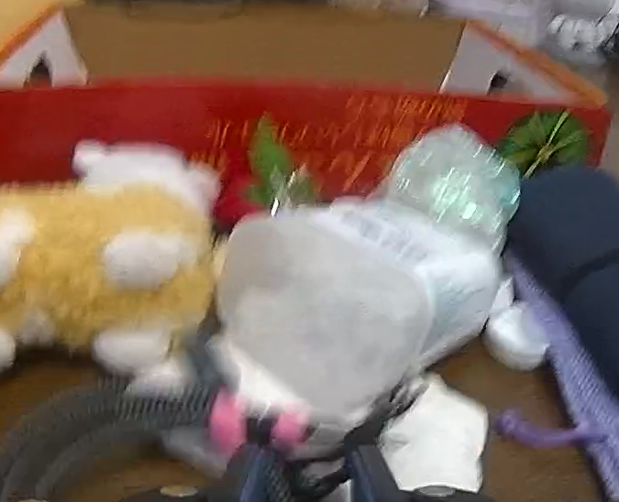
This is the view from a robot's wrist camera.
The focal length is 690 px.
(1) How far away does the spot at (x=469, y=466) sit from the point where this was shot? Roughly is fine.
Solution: Looks like 20 cm.
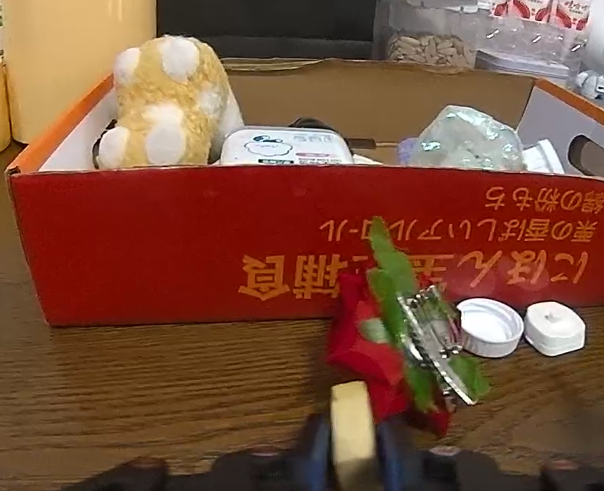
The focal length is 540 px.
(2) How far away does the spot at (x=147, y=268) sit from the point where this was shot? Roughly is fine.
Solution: Looks like 20 cm.
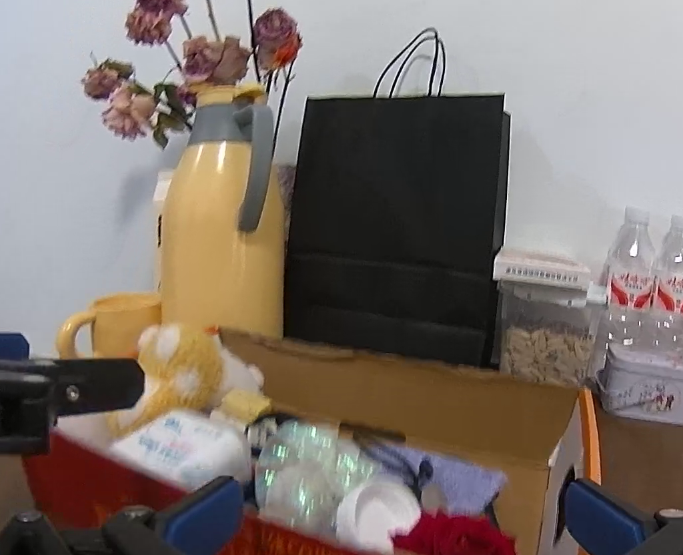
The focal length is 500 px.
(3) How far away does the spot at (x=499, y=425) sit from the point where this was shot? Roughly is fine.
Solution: Looks like 35 cm.
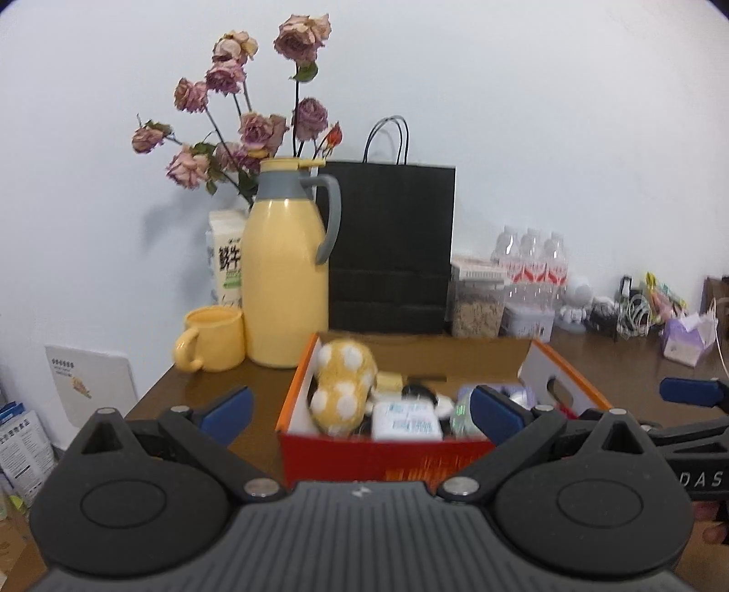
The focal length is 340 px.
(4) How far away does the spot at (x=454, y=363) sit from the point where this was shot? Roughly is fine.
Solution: Looks like 48 cm.
